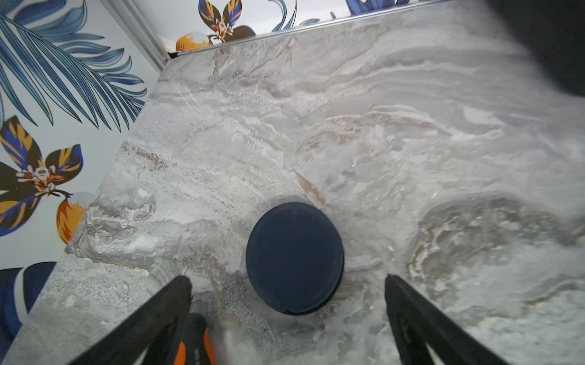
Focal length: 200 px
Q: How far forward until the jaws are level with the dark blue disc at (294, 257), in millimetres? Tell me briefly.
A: About 51 millimeters, forward only.
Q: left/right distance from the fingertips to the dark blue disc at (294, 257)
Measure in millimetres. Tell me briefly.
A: 5 millimeters right, approximately.
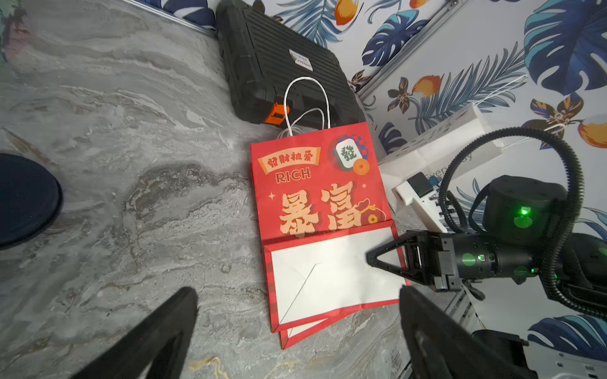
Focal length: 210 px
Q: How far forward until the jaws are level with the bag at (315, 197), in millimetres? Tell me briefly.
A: About 231 millimeters, forward only.
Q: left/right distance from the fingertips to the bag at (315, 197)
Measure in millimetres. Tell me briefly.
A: 27 millimeters right, approximately.
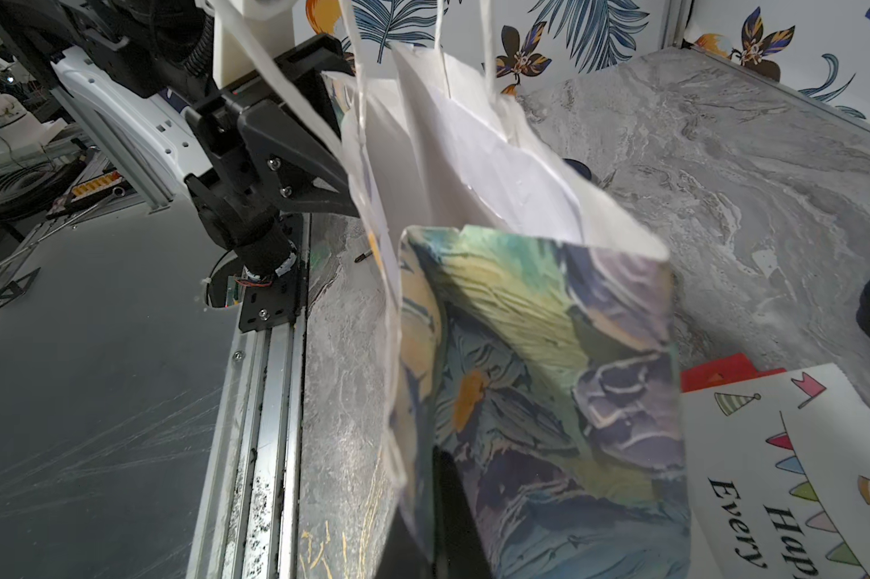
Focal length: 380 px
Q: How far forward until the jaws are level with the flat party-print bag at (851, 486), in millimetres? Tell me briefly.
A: About 97 millimeters, forward only.
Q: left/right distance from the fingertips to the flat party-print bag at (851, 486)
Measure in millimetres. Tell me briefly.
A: 264 millimeters right, approximately.
